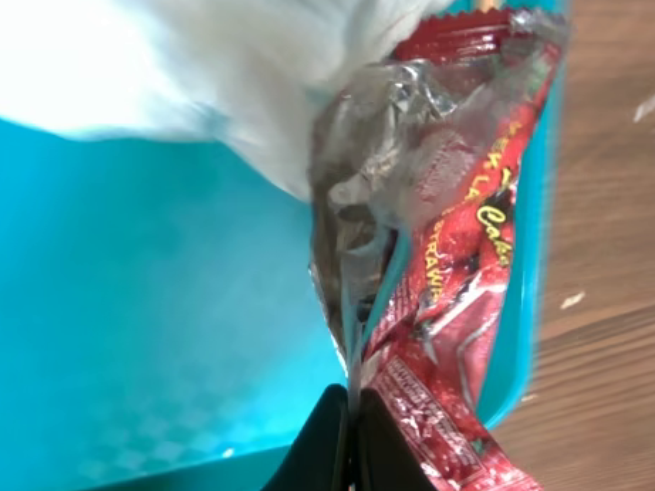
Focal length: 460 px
Seen from the camera, the surface at (524, 305) lies at a depth of 19.0cm.
Seen from the camera, the surface at (363, 23) lies at a depth of 13.5cm.
Seen from the camera, the surface at (624, 24) lies at a depth of 15.3cm.
Seen from the camera, the surface at (218, 420) lies at a depth of 21.7cm.
Seen from the camera, the surface at (570, 65) lies at a depth of 15.8cm.
